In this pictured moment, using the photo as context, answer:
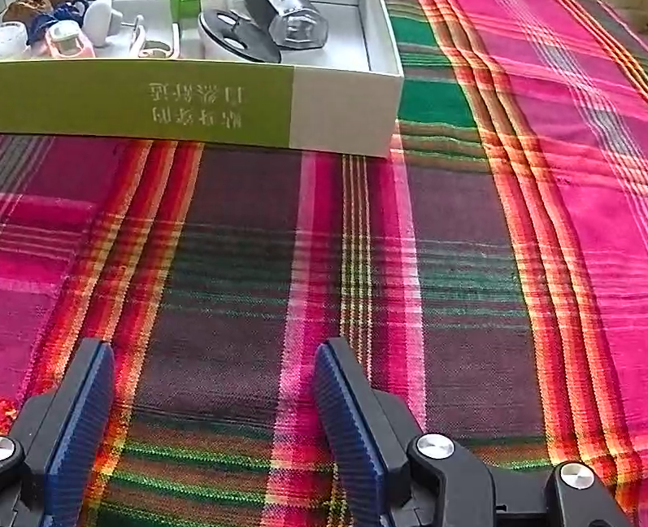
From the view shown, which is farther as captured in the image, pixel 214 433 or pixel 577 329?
pixel 577 329

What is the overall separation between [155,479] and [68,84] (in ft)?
0.454

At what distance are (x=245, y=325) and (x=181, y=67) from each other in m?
0.089

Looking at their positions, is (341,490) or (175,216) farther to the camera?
(175,216)

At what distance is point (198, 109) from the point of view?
6.63 inches

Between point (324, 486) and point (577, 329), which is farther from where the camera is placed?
point (577, 329)

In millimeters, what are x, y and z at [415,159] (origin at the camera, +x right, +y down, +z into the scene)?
(36, -39, 190)

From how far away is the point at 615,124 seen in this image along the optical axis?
231mm

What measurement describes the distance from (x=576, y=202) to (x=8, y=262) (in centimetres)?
21.3

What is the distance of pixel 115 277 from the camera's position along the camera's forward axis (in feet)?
0.462

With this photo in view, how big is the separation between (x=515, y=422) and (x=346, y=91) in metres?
0.117

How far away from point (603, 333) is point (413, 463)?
0.340 feet

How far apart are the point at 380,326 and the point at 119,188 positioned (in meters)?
0.101

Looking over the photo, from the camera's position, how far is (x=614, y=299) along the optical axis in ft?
0.517

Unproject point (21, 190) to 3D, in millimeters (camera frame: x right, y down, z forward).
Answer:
(-110, -26, 158)

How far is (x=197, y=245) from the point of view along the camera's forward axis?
0.502ft

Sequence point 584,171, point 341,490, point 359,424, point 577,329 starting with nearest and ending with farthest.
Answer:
1. point 359,424
2. point 341,490
3. point 577,329
4. point 584,171

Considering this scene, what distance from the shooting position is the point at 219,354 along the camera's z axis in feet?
0.429

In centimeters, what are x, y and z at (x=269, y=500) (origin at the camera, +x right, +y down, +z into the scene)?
(-1.0, 5.6, 10.8)

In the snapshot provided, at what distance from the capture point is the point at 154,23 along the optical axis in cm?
24.2

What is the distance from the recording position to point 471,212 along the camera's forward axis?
0.576 feet

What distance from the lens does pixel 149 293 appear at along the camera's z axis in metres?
0.139

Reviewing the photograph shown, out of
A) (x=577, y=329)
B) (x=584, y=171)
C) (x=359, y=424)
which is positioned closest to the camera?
(x=359, y=424)
